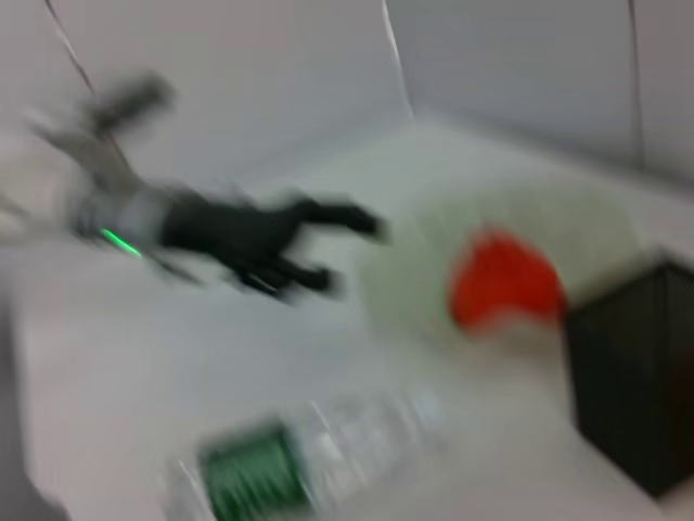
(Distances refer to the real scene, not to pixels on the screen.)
Distance of the point at [137, 24] relative to the point at [59, 351]? Round it. Answer: 42 centimeters
closest to cam between the point at [638, 157] and the point at [191, 116]? Answer: the point at [638, 157]
How far away does the point at [137, 24] sit from the point where this was shot? Round it. Answer: 79 centimeters
How far from the camera would you say the point at [93, 350] is? Round it. Answer: 58 centimeters
Give me the direct distance from the point at [93, 350] to the point at [675, 150]. Round it. Answer: 57 centimeters
which of the point at [364, 164] and the point at [59, 351] does the camera see from farther away Answer: the point at [364, 164]
How far is the point at [364, 164] away from the point at [191, 116]? Round it. Answer: 25 centimeters
